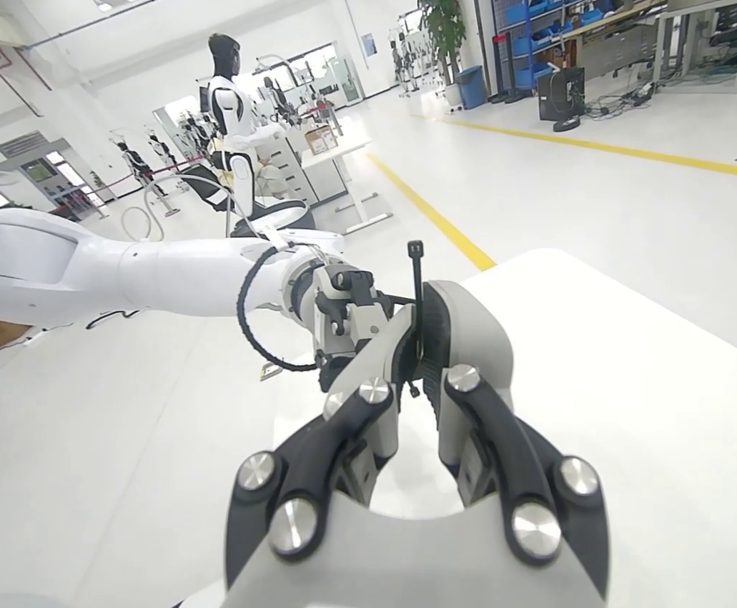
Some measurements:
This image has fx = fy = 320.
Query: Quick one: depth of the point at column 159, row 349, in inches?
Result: 100.8
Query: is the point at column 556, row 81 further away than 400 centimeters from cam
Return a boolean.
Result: false
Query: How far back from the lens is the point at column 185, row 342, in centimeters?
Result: 251.6
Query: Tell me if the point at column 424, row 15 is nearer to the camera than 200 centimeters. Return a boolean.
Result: false
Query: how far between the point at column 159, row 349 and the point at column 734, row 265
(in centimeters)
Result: 335.9
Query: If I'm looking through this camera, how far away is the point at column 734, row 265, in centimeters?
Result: 109.8
